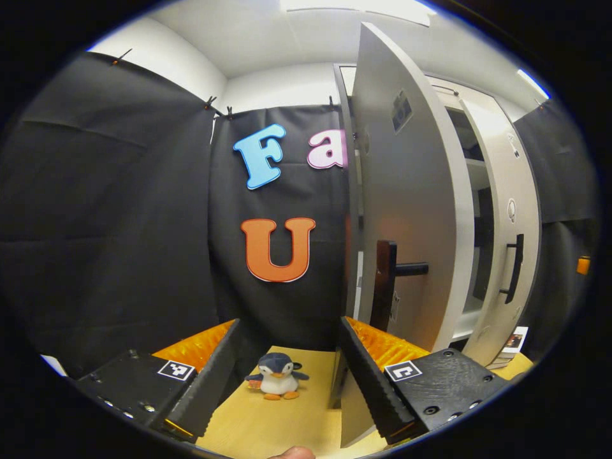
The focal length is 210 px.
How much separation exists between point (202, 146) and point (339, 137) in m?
0.63

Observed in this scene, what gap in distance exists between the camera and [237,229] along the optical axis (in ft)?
2.83

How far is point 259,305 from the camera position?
2.794 ft

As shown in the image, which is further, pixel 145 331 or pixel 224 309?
pixel 224 309

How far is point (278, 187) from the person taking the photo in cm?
87.8

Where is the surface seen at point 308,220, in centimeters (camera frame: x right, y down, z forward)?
(1.0, -4.1, 86.0)

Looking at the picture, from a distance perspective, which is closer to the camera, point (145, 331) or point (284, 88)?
point (145, 331)

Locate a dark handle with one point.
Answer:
[390, 280]

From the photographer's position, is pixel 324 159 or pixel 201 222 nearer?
pixel 201 222

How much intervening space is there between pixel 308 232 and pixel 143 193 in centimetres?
67.2

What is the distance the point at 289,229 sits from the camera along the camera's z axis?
0.86 metres

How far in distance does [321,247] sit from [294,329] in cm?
46.1

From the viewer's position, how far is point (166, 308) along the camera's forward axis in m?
0.57

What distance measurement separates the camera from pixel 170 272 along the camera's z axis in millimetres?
620

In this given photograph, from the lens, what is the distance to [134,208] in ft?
1.62

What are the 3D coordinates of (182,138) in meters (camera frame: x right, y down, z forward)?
(-0.503, -0.430, 0.648)

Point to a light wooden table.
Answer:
[255,426]

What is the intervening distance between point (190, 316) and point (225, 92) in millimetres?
1404

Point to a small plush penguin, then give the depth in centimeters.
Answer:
[277, 377], 43.9 centimeters

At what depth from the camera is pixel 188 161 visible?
2.276 ft
